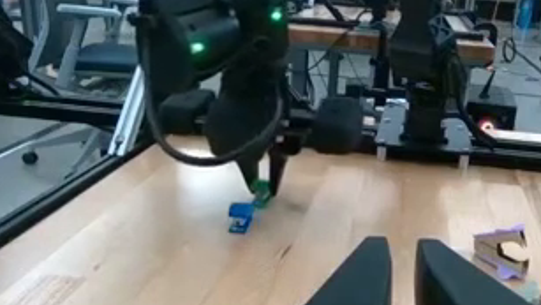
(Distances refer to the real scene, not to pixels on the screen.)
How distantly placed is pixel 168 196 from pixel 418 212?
26.1cm

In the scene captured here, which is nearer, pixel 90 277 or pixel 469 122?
pixel 90 277

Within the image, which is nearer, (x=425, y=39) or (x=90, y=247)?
(x=90, y=247)

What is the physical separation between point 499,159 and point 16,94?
692mm

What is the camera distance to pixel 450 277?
0.08 meters

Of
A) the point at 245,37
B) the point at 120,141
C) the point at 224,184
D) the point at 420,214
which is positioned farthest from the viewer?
the point at 120,141

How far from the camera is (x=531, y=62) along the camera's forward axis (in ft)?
13.15

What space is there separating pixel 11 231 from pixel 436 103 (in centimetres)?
50.2

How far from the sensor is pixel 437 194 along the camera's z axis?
628 mm

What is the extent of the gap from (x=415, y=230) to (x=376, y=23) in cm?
165.4

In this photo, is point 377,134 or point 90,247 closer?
point 90,247

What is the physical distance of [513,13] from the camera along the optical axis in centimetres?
438.5

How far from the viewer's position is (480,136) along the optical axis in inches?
29.86

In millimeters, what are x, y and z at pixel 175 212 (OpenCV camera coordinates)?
(-90, 59, 573)

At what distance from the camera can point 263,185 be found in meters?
0.59

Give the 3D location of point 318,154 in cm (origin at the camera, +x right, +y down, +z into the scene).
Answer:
(6.5, 0.3, 75.3)

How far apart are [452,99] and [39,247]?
20.20 inches

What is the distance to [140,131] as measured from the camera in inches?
30.91

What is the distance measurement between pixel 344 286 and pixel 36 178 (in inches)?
110.44

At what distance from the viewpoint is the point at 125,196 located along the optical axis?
0.61 metres

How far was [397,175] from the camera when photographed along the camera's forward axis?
0.69 meters

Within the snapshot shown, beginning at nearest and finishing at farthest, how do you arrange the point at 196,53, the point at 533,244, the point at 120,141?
the point at 196,53 < the point at 533,244 < the point at 120,141

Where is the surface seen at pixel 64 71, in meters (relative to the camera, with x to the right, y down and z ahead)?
(-0.826, -0.328, 2.479)
